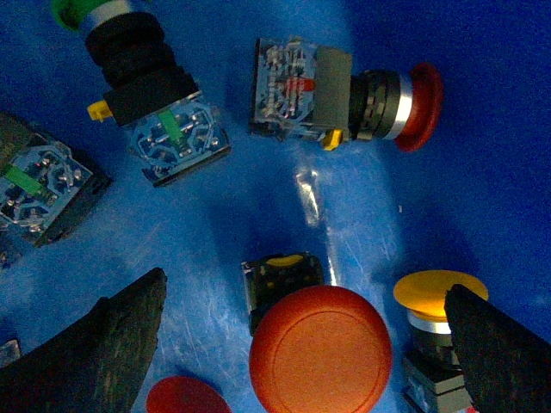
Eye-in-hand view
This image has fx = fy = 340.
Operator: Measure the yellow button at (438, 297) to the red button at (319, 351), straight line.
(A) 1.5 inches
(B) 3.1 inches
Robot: B
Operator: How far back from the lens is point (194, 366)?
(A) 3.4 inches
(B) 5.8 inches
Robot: B
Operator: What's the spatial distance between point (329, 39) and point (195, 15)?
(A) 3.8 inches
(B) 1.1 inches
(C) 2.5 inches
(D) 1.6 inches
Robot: C
